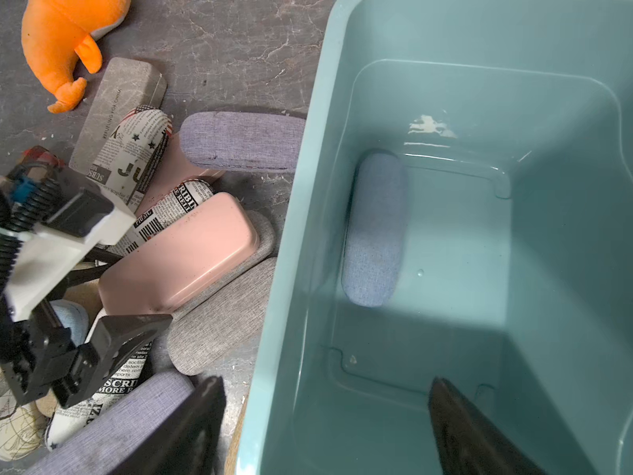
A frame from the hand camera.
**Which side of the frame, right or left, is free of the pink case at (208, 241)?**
Right

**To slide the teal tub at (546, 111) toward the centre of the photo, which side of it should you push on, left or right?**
Right

